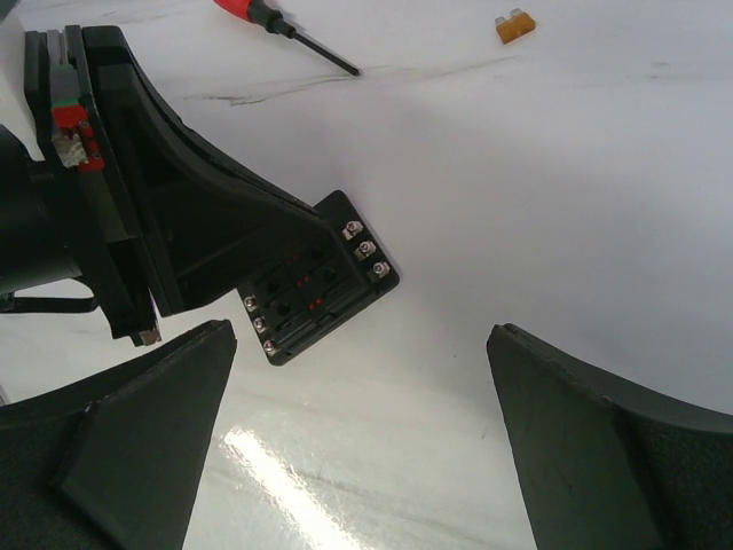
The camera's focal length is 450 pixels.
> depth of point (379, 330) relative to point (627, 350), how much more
1.7 inches.
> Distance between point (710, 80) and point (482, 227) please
About 5.0 inches, straight-line.
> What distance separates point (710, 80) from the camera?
Somewhere near 8.4 inches.
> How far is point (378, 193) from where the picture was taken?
The camera is 10.2 inches from point (378, 193).
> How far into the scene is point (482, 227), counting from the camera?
I'd estimate 9.1 inches.
